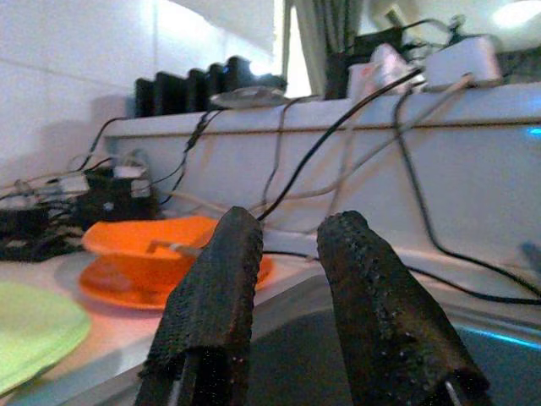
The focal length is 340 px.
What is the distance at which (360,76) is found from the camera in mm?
495

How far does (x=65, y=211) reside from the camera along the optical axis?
25.96 inches

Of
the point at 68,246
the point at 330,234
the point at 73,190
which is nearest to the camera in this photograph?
the point at 330,234

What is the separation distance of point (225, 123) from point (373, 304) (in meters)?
0.56

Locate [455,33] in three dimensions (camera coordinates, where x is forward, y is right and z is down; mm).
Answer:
(391, 216, -192)

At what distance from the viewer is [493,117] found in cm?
35.6

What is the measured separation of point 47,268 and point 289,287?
0.32 meters

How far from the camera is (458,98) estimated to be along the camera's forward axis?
37.4cm

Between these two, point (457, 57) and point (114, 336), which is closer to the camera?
point (114, 336)

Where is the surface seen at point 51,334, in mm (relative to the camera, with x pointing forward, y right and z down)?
(253, -161, 100)

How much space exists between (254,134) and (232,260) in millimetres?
507

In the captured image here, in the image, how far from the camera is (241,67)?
0.65 metres

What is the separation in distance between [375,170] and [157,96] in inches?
21.77

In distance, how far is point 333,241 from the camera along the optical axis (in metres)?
0.09

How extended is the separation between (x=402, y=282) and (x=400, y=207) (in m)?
0.38

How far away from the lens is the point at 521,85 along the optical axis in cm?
34.3

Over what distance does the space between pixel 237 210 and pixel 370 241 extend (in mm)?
42

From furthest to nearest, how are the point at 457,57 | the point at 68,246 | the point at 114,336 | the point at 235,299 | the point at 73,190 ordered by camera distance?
1. the point at 73,190
2. the point at 68,246
3. the point at 457,57
4. the point at 114,336
5. the point at 235,299

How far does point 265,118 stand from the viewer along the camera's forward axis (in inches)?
21.29

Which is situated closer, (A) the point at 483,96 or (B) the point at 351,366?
(B) the point at 351,366

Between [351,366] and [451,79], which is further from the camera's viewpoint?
[451,79]

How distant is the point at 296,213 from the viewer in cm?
52.4

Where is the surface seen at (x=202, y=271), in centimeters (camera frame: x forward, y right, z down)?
(7.1, -1.4, 1.5)
